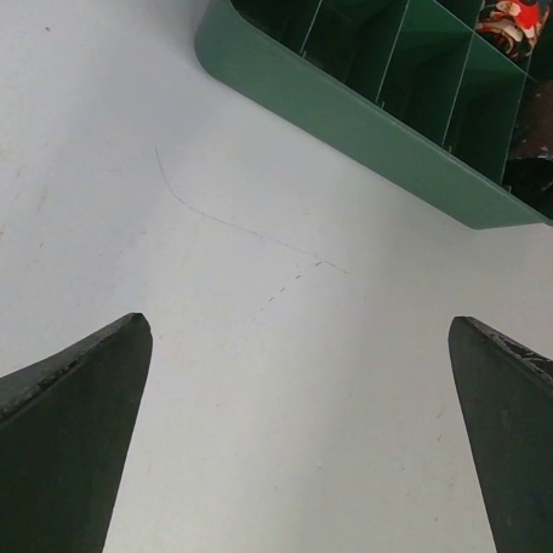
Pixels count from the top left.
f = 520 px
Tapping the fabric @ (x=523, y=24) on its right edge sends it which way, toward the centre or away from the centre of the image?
Toward the centre.
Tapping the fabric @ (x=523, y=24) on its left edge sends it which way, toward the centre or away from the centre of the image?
Away from the centre.
